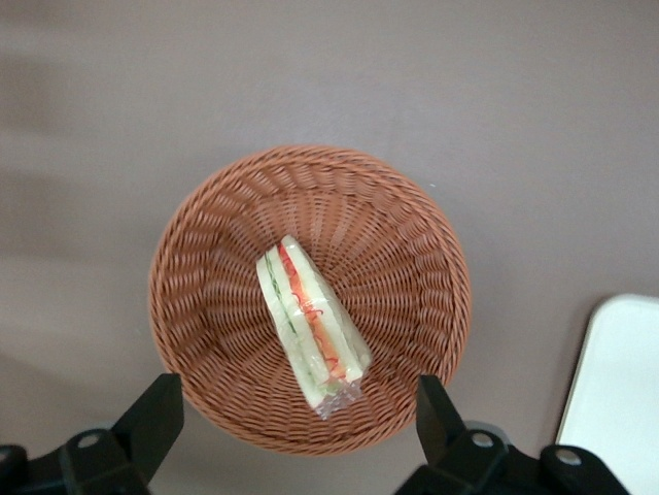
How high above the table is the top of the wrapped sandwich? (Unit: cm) 12.7 cm
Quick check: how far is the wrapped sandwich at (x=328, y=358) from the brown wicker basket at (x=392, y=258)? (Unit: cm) 13.2 cm
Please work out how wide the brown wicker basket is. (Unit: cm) 28.9 cm
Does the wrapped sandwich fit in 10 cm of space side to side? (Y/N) Y
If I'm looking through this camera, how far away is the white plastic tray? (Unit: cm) 43.1 cm
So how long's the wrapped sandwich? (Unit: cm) 15.1 cm
